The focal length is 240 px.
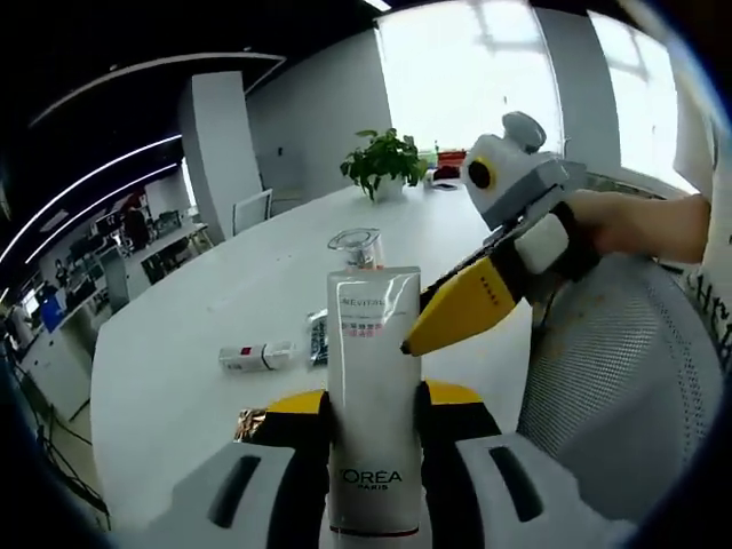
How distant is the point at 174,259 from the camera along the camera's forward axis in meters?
2.371

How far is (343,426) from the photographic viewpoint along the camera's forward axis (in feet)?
0.301

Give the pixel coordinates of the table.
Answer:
[170,366]

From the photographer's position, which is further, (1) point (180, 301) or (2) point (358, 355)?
(1) point (180, 301)

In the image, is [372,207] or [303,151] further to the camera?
[303,151]

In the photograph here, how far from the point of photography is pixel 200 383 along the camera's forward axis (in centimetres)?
27.2

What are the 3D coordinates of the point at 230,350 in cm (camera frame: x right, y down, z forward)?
(-20.3, 11.0, 29.3)

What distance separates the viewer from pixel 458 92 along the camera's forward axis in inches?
68.33

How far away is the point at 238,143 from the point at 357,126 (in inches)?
57.57

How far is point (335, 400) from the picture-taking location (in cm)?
9.9

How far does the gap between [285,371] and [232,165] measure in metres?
2.919

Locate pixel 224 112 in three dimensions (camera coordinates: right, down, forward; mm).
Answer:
(-1749, -1919, 1993)

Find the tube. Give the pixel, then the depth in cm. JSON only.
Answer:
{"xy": [374, 390], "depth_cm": 9.7}

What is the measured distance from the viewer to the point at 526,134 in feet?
0.419

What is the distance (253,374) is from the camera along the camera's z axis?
0.287m

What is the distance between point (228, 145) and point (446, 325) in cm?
311.8

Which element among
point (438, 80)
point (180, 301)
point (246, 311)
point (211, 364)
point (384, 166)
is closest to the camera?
point (211, 364)

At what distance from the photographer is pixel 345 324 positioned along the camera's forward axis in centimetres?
10.5

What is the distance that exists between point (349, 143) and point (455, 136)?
121.8cm
